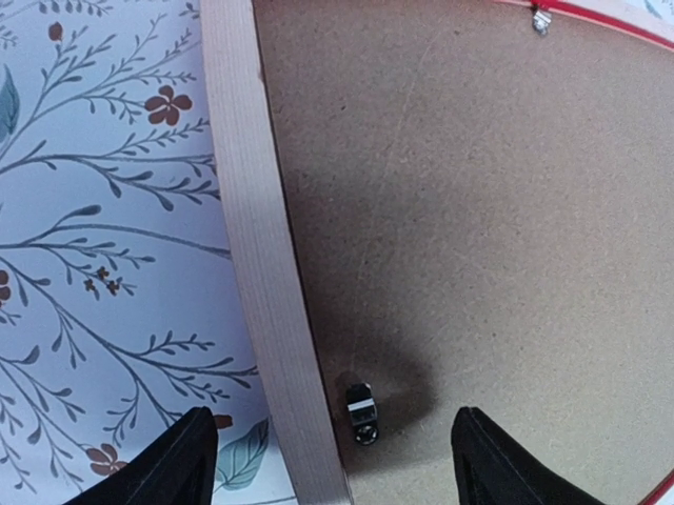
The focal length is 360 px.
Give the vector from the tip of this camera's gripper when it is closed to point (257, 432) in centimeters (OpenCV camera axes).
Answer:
(-2.6, 0.9, 1.2)

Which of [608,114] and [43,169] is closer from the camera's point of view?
[43,169]

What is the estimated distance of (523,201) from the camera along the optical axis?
121 millimetres

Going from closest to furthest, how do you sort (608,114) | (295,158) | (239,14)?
(239,14) < (295,158) < (608,114)

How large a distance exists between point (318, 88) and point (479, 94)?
0.060 metres

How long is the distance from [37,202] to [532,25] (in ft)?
0.685

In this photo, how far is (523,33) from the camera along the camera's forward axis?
122mm

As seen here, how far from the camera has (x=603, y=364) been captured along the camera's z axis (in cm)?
13.3

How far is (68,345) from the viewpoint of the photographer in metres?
0.094

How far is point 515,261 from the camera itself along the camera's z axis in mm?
121

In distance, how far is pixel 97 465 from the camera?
0.095 meters

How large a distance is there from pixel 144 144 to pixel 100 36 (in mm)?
49

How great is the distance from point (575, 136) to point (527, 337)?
8.9cm

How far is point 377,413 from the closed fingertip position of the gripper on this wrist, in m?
0.024

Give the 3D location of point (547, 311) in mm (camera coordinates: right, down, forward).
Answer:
(85, 26, 125)

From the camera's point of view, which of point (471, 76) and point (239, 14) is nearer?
point (239, 14)

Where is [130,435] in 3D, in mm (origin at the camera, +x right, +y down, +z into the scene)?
(-70, 64, 98)

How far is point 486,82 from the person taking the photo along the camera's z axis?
118 mm

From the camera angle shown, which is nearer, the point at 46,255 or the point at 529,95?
the point at 46,255

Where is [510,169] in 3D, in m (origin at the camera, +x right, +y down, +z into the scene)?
(0.065, -0.029, 0.120)

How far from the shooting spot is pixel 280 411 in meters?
0.086

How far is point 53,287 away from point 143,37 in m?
0.090

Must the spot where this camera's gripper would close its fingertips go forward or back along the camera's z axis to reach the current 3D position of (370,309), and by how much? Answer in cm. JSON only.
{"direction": "forward", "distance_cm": 1.8}

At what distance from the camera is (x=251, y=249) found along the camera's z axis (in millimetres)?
85

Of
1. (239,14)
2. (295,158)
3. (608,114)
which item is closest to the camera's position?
(239,14)

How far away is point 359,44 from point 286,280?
8.3 centimetres

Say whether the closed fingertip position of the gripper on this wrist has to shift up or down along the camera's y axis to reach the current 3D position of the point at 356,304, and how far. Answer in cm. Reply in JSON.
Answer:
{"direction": "up", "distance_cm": 3.4}
